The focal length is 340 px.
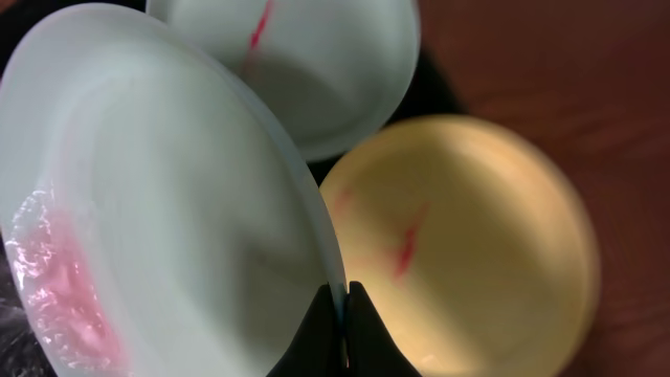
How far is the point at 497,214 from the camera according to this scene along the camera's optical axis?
0.25m

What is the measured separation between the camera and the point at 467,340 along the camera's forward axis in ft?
0.76

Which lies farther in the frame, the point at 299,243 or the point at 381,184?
the point at 381,184

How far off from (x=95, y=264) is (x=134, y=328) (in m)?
0.03

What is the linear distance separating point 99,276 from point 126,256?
0.65 inches

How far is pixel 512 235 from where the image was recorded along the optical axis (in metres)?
0.25

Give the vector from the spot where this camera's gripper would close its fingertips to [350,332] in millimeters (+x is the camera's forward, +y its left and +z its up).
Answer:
(-28, -4, 6)

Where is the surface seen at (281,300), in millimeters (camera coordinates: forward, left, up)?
(102, 15, -34)

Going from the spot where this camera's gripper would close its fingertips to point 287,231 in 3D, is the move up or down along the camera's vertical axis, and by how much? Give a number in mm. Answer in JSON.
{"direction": "up", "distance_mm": 22}

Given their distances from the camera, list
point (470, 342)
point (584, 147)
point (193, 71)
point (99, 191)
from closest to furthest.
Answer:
point (193, 71) → point (99, 191) → point (470, 342) → point (584, 147)

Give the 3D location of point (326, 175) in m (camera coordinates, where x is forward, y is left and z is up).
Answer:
(0.240, 0.004, 0.008)

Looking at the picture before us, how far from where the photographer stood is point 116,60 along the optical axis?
0.10 m

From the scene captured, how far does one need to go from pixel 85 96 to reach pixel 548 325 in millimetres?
283

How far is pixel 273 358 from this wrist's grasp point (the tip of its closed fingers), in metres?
0.03

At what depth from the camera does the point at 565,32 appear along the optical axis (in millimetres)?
325

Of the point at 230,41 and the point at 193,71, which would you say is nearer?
the point at 193,71

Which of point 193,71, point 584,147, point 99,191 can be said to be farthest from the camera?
point 584,147

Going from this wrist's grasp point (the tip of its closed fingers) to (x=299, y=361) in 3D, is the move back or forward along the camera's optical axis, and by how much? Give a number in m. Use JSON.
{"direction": "back", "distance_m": 0.037}

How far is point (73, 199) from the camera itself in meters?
0.12

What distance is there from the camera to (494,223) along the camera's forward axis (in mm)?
249

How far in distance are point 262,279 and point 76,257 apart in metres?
0.08

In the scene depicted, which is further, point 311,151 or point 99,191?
point 311,151

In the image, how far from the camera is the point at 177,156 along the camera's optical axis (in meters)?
0.10

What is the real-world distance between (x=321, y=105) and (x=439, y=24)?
14.0 centimetres

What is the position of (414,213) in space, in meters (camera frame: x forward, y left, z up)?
(0.248, -0.060, -0.019)

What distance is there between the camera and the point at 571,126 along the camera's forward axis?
0.30m

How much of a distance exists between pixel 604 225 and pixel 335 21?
284 millimetres
